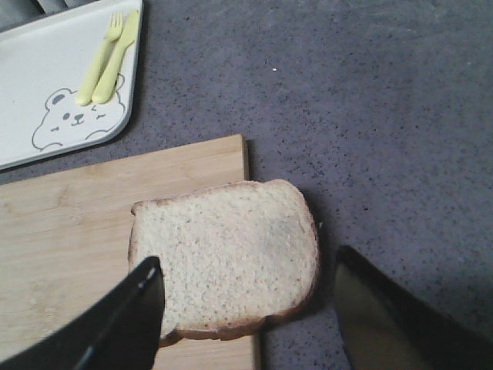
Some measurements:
Suppose a person claims the bear drawing is farther from the lens than the brown crust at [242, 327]. Is that person wrong or right? Return JSON.
Answer:
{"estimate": "right"}
Using column numbers that increase to the right, is the column of the bear drawing the bigger number compared with the brown crust? Return JSON.
Answer:
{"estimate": "no"}
To centre the bear drawing by trimming the frame, which side should I trim, left or right? Return JSON.
Answer:
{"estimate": "right"}
Would the camera flash's light be stronger by the time it reached the bear drawing than at the brown crust? Return JSON.
Answer:
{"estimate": "no"}
